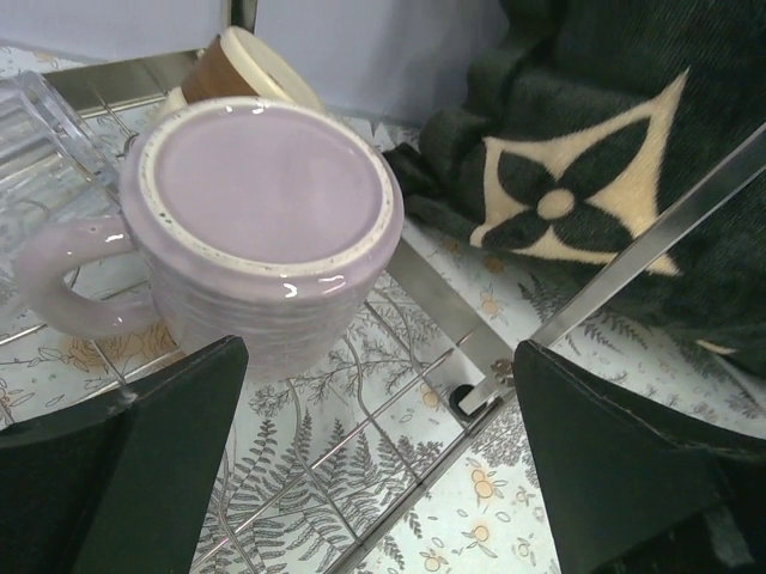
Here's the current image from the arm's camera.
Determine whether the lilac mug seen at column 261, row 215 is positioned to the right of the gripper in the frame.
No
To grab the cream-and-brown cup, do I steer left or right?
Left
Determine if the end effector, advanced 7 cm along its pointing direction, would still be short of the lilac mug.
No
What is the depth gap between the gripper fingertips and the cream-and-brown cup, along the approach direction only in centimetres?
12.8 cm
